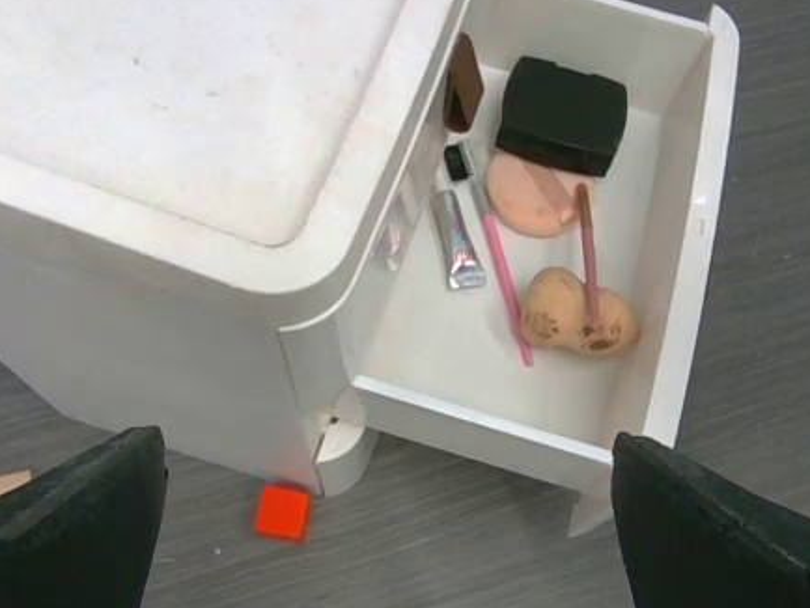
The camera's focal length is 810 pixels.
Which vertical direction in the frame gets the small tube at [461, 269] over to the black compact at [560, 122]?
Answer:
up
Please say which way the black compact at [560, 122] must be moved horizontally for it to be centred in this photo.
Answer:
left
Determine whether the gripper fingers lie to the left or right of the small tube at [461, 269] in image coordinates.
Answer:
left
